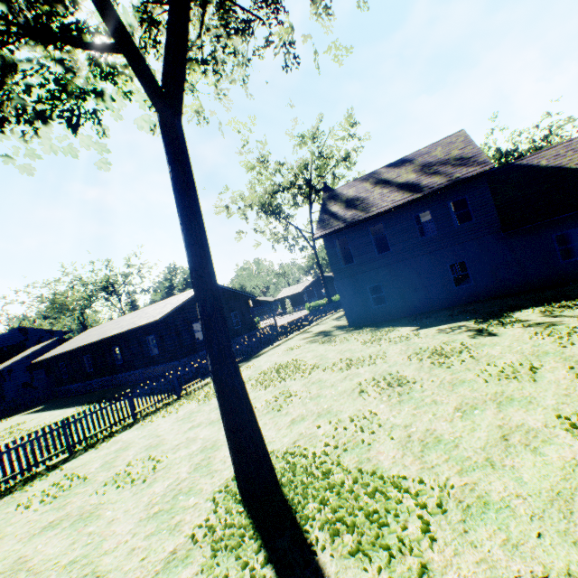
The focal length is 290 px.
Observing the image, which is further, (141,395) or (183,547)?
(141,395)

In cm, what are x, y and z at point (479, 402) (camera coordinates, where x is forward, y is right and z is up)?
(599, 394, -235)

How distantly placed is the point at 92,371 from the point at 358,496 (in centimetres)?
3107

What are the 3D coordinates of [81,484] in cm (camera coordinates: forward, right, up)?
(766, -549, -518)

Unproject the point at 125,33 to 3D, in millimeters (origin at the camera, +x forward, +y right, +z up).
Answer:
(4945, -2789, 4366)

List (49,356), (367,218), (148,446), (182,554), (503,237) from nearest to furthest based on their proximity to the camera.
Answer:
(182,554) < (148,446) < (503,237) < (367,218) < (49,356)

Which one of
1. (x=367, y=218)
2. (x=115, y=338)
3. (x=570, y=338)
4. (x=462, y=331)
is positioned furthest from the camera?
(x=115, y=338)

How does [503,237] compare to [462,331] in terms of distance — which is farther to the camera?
[503,237]

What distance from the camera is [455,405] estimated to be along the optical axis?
20.2 ft

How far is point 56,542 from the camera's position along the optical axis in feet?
17.8

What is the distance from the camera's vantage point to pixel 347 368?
10.9 meters

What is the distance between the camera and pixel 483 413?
556 cm

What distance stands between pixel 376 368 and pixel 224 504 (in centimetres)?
665

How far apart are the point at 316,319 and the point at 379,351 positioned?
19.8m

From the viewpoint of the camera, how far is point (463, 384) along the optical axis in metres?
6.99

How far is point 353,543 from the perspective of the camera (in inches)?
142

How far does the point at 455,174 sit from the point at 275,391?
1615 cm

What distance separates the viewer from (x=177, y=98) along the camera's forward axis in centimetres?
525

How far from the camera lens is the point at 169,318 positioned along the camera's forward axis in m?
22.1

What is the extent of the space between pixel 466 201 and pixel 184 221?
691 inches

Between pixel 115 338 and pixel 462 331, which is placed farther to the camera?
pixel 115 338

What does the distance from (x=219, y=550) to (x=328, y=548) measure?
1.60 metres

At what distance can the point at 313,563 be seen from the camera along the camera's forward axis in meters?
3.49
